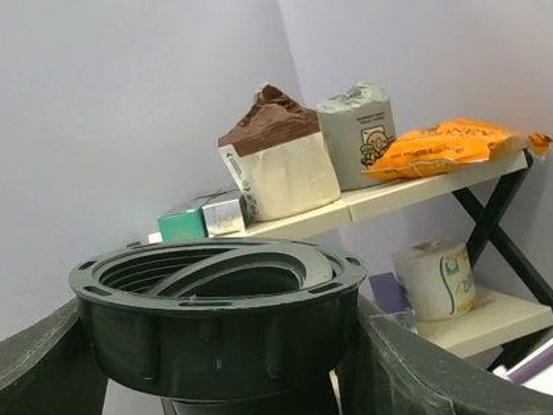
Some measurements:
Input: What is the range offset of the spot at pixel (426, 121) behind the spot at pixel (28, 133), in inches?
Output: 7.4 inches
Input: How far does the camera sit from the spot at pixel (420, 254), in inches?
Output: 28.5 inches
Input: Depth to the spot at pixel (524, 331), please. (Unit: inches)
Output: 25.5 inches
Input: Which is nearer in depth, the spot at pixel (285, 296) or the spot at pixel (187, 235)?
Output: the spot at pixel (285, 296)
